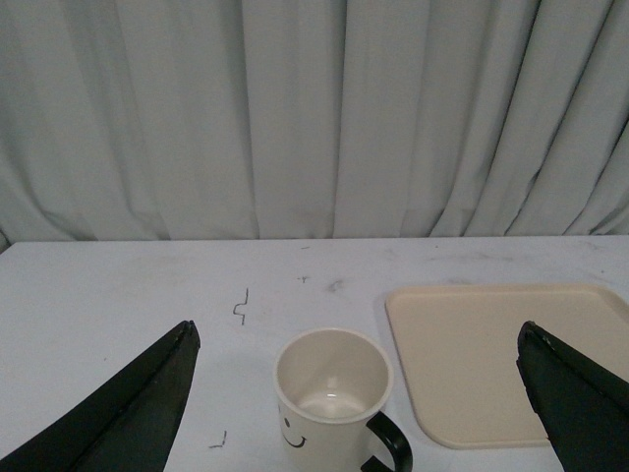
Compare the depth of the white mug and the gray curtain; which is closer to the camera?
the white mug
